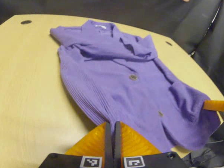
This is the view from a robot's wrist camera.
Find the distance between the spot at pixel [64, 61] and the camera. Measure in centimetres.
29 cm
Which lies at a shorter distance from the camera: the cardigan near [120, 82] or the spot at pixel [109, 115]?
The spot at pixel [109, 115]
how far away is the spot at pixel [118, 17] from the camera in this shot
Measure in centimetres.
67 cm
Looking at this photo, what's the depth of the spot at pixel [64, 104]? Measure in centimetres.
24 cm
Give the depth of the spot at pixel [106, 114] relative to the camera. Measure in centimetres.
17 cm
